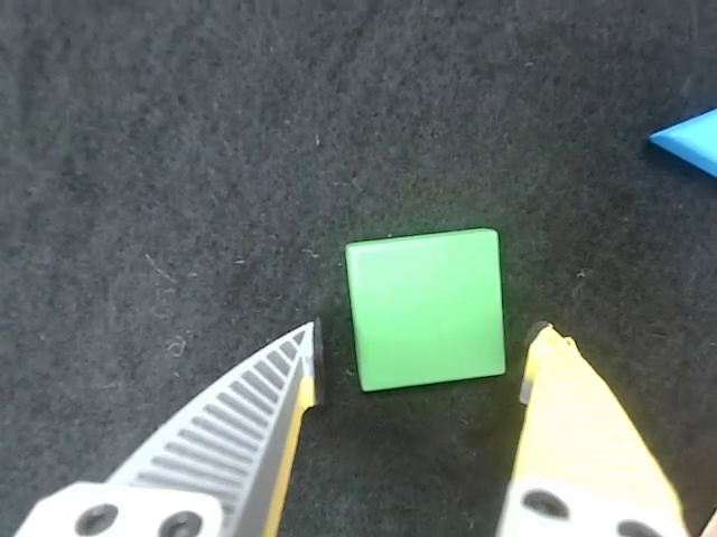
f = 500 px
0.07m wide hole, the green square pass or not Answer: Yes.
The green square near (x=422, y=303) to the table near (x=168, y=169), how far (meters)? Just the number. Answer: 0.073
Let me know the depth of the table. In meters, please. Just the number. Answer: 0.129
